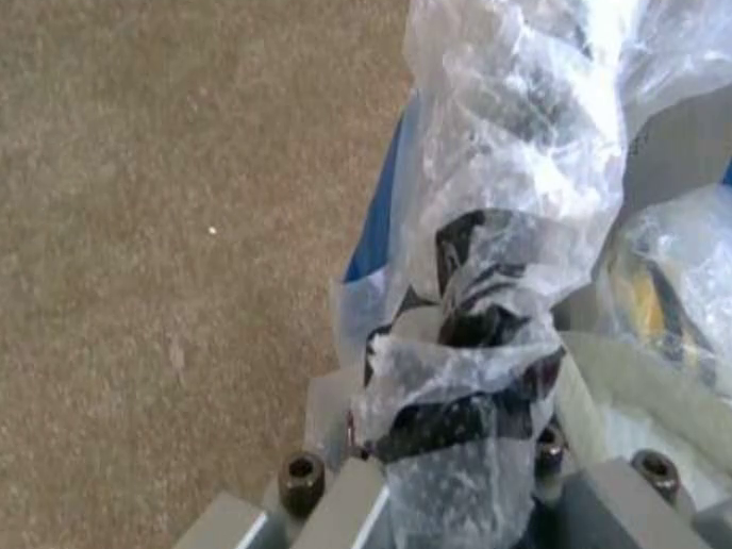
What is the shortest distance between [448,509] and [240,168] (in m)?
0.37

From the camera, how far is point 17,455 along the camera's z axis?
33.1cm

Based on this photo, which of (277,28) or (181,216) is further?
(277,28)

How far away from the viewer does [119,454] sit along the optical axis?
1.125ft

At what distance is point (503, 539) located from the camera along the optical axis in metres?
0.09

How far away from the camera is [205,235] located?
0.41m

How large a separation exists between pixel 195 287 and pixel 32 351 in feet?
0.36

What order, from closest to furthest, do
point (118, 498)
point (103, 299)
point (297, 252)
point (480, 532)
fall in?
1. point (480, 532)
2. point (118, 498)
3. point (103, 299)
4. point (297, 252)

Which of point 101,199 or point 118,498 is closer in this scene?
point 118,498

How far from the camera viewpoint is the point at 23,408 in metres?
0.34

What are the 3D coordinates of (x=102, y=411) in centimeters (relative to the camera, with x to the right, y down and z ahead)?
(-17.7, 6.9, 35.0)

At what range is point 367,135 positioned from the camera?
0.47 m

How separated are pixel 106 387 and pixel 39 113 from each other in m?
0.18

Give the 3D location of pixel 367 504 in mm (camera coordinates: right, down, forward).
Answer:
(0, 30, 88)

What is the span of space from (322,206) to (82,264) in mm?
181

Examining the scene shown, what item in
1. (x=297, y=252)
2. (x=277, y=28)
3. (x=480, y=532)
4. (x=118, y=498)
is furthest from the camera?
(x=277, y=28)

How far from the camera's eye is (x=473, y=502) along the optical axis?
0.309 ft

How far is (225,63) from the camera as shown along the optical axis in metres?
0.46

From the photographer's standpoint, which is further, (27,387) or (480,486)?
(27,387)

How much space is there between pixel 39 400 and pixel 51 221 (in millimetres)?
101

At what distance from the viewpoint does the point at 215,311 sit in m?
0.39

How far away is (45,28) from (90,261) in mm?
166

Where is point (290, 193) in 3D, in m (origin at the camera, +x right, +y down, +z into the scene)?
(-0.061, -0.049, 0.434)
